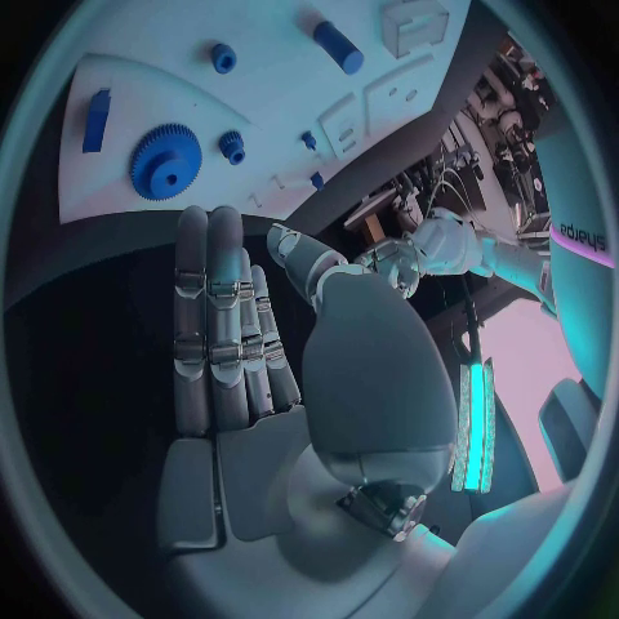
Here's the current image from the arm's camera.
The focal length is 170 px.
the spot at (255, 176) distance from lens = 19.9 centimeters.
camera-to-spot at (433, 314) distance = 244.9 centimeters.
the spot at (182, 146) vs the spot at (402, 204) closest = The spot at (182, 146).
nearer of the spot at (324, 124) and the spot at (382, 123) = The spot at (324, 124).
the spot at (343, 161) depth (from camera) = 28.4 centimeters.
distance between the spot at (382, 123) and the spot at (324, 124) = 12.6 centimeters.
